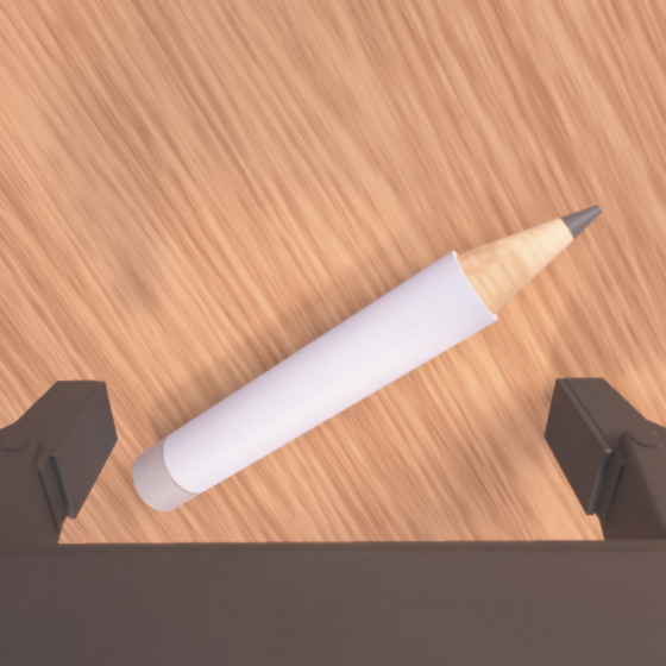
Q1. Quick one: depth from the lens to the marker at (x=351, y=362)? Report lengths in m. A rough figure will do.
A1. Close to 0.13m.

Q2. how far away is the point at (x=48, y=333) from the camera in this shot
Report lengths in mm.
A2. Roughly 164mm.

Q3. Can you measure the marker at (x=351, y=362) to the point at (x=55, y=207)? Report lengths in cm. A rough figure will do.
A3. Close to 9cm.

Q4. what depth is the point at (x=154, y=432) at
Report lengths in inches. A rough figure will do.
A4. The camera is 7in from the point at (x=154, y=432).

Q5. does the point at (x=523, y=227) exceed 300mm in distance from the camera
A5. no

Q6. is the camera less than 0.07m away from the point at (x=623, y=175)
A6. no

